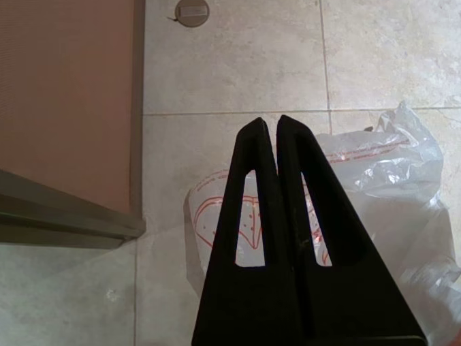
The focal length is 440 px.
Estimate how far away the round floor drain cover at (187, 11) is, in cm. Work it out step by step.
Actual span ≈ 5.6 cm
Endpoints: (175, 11), (208, 11)
Apparent span = 208 − 175 = 33 px
Depth = focal length × actual span ÷ apparent span = 440 × 5.6 ÷ 33 = 74.7 cm
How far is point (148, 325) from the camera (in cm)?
62.0
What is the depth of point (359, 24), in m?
0.74
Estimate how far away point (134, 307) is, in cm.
62.6
